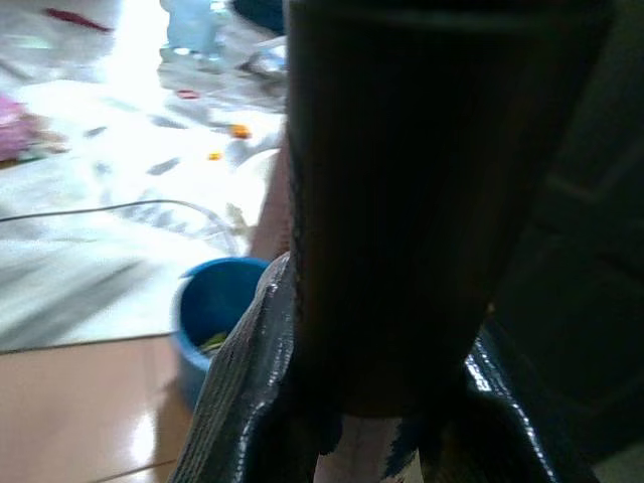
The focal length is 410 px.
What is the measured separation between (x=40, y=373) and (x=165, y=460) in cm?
30.1

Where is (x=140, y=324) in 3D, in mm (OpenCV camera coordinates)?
(-415, 205, 930)

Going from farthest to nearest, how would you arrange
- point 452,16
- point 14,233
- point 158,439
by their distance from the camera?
point 14,233 → point 158,439 → point 452,16

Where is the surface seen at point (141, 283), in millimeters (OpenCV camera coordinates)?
(-449, 121, 1012)

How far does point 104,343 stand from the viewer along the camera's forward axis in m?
0.87

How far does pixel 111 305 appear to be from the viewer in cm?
94.2

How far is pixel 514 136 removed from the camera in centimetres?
5.4

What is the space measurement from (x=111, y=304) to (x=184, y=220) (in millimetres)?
358

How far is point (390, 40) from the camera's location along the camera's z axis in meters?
0.05

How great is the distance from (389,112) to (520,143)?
0.060 feet

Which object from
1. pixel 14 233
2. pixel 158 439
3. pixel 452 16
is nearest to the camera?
pixel 452 16

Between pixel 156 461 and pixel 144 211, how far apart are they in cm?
70.1

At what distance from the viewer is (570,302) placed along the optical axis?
834 millimetres

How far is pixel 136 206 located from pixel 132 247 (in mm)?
173

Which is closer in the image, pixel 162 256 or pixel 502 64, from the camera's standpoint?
pixel 502 64

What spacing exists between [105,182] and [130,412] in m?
0.74

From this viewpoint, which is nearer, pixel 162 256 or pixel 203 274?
pixel 203 274

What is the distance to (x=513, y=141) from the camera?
55mm

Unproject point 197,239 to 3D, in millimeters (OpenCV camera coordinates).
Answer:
(-362, 16, 1190)

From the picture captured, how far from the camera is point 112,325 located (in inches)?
35.71

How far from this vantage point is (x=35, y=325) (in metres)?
0.86

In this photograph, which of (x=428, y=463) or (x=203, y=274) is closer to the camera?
(x=428, y=463)

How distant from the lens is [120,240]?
1093 mm
